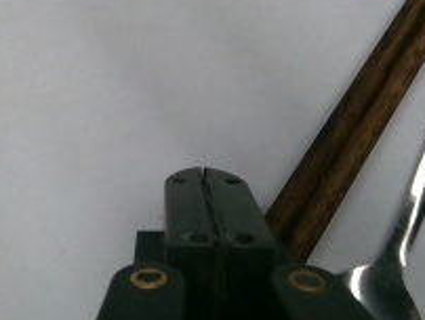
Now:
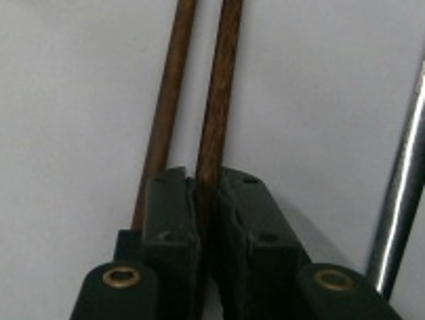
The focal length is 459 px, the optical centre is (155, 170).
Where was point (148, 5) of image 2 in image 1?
out of view
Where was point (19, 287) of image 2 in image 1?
[139, 73]
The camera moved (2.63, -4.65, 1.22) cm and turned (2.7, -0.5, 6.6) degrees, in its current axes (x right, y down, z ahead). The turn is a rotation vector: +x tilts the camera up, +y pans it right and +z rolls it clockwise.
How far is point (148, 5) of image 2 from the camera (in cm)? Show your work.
In image 1: out of view, so can't triangulate
Depth ≈ 12.8 cm
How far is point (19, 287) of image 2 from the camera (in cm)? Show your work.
In image 1: (139, 73)
Lens distortion: small
Without the rotation = (139, 73) rotated by (-2.7, 0.5, -6.6) degrees = (133, 98)
Disparity in y = 98 - 287 = -189 px
Pixels from centre = 98 - 170 = -72 px
Depth = (focal length × move down - pixels from centre × move ahead) / disparity = (459 × (-4.65) - (-72) × 1.22) / (-189) = (-2134.35 - (-87.84)) / (-189) = -2046.51 / (-189) = 10.8 cm
